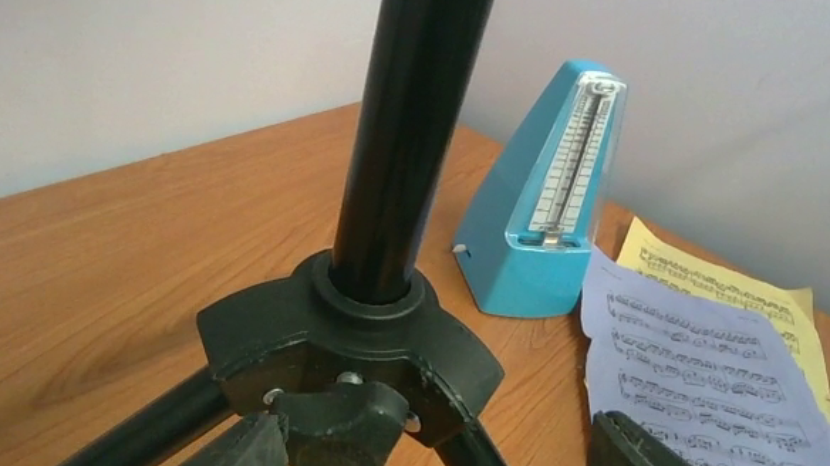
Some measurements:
If a card slides sideways across the lens and the metronome is still visible after the white page is hidden, which side did the card come from, left or right?
right

Scanning this photo from bottom to top, which of the metronome or the white page do you reach last?
the metronome

Sweeping sideways from the photo's centre, which direction gets you to the white page before you hit the edge, left or right?
right

